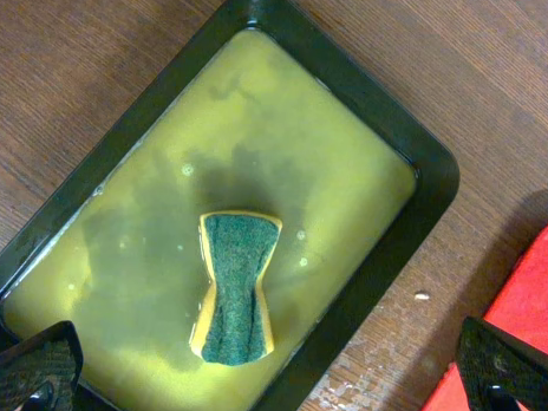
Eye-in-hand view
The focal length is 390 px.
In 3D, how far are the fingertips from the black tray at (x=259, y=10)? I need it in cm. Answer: 22.7 centimeters.
